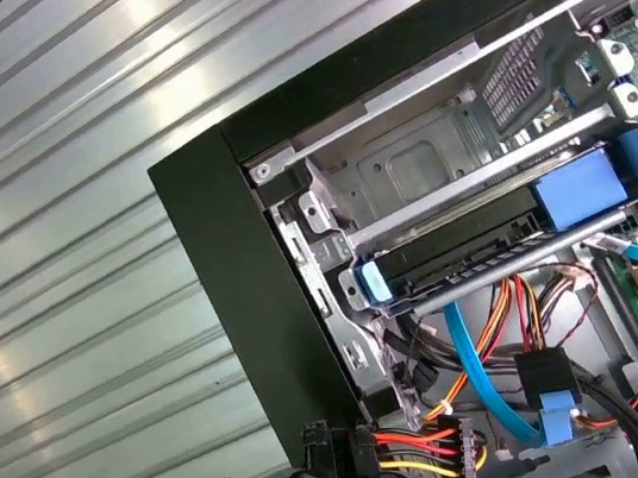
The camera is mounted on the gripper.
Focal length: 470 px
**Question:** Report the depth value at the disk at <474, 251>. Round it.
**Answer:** 19 cm

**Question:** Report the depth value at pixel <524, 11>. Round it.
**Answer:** 17 cm

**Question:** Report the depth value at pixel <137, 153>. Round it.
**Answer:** 37 cm

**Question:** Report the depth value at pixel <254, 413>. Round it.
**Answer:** 36 cm

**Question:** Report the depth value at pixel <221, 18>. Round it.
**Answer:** 36 cm

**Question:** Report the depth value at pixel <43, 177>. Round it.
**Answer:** 38 cm

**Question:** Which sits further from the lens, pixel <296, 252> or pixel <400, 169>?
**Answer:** pixel <400, 169>

